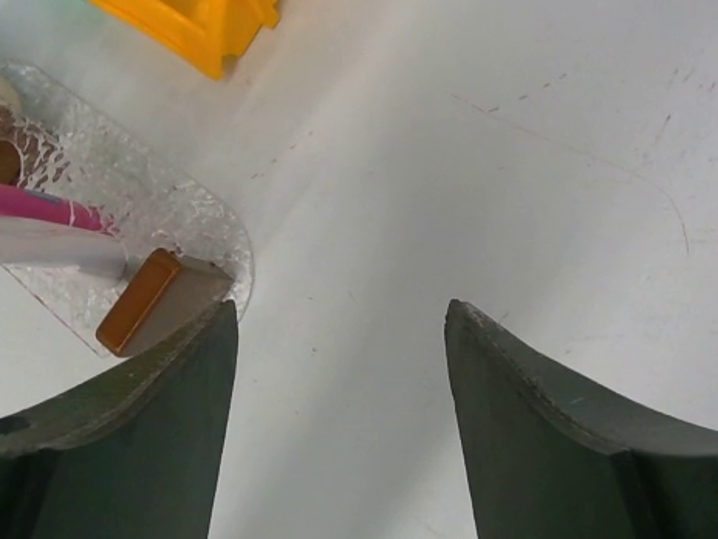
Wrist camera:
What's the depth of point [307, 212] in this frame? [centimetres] 38.1 centimetres.
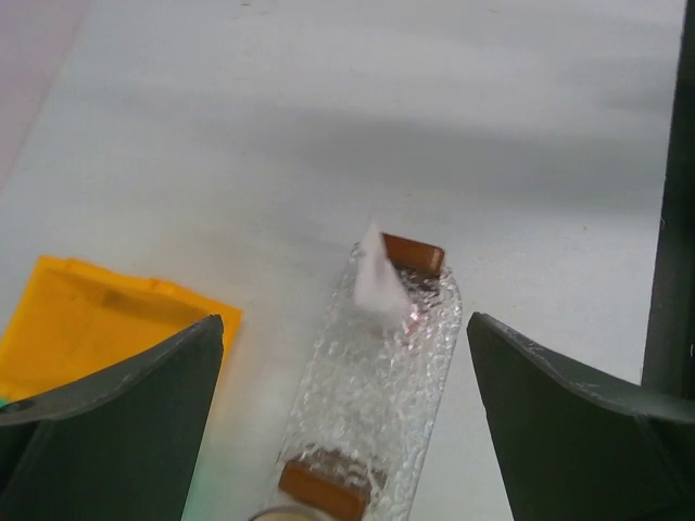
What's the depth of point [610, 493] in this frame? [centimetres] 6.9 centimetres.
